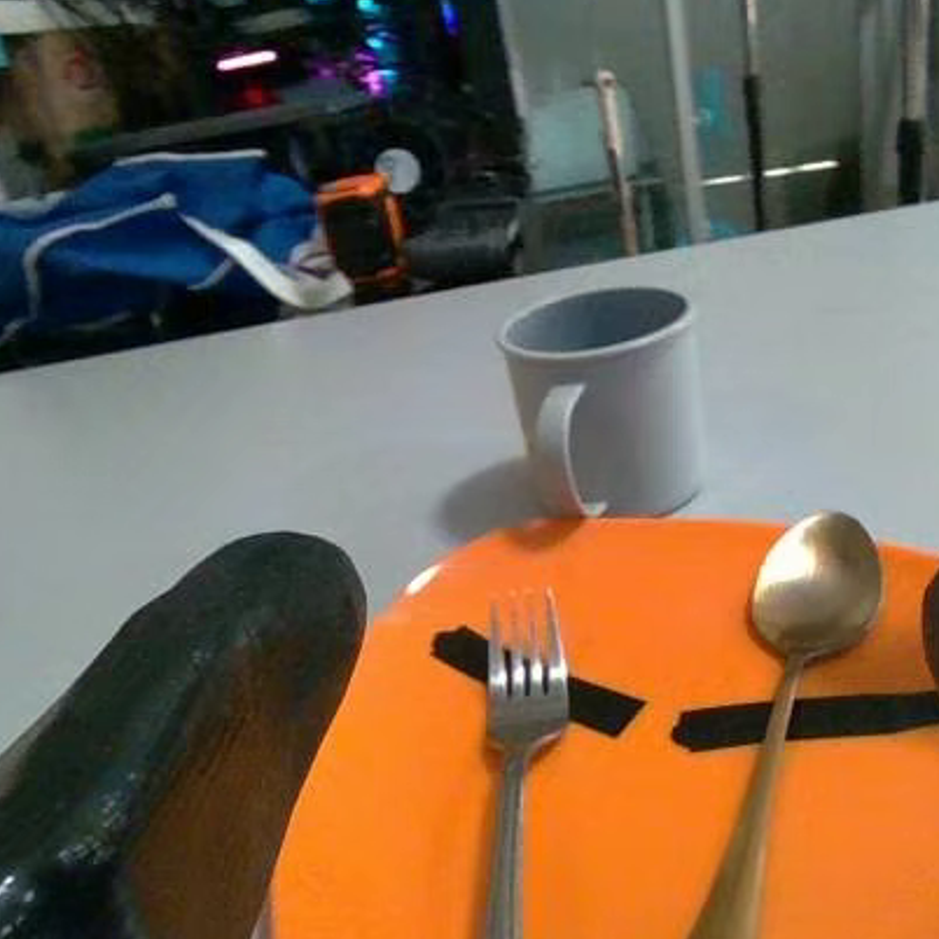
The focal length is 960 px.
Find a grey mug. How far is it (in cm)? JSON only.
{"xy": [610, 395], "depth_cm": 37.4}
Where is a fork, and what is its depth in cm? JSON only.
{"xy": [510, 793], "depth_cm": 26.3}
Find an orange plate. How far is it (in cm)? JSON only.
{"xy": [842, 863], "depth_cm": 22.8}
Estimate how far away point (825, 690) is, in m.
0.281
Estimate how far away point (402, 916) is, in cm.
23.6
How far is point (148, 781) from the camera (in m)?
0.060
